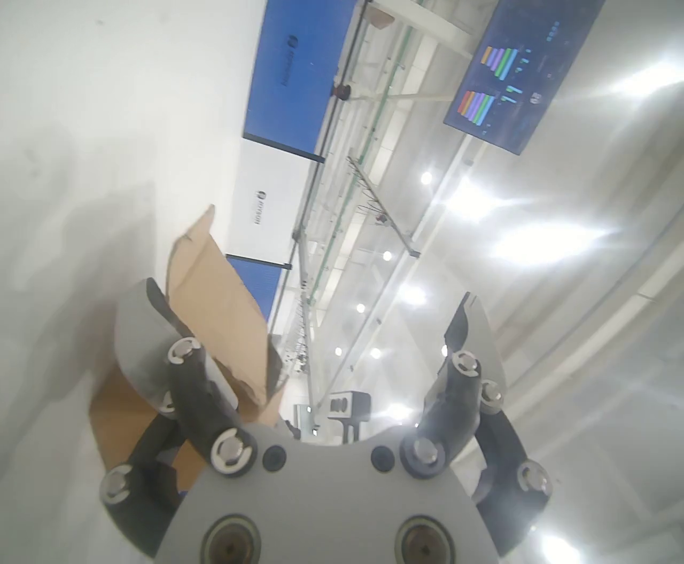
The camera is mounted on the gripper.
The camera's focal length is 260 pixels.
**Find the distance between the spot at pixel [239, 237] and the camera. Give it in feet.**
10.3 ft

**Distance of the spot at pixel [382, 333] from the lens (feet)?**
19.2 ft

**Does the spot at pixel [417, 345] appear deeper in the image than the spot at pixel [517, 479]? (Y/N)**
Y

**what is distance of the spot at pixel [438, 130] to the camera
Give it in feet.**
13.5 ft

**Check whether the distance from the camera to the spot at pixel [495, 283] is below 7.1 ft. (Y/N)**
N

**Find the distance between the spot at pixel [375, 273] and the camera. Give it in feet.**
19.5 ft

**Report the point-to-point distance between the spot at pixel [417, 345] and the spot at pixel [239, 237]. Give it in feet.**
14.5 ft

